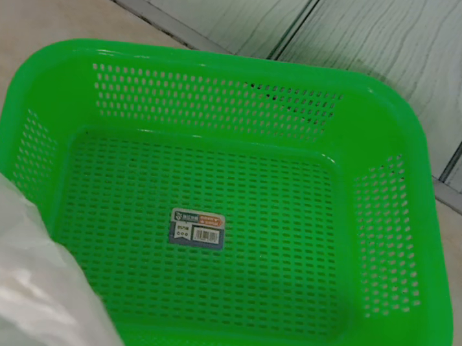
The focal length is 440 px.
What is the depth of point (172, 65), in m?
0.401
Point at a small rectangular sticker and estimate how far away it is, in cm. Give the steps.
Pixel: (196, 228)
Opposite edges: (169, 225), (224, 232)
Size in pixels = sqrt((224 - 169)**2 + (232 - 225)**2) = 55 px
Actual size ~ 5.5 cm
Depth = focal length * actual size / size in pixels = 440 * 5.5 / 55 = 44.0 cm
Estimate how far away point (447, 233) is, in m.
0.450
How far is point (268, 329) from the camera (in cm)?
40.4
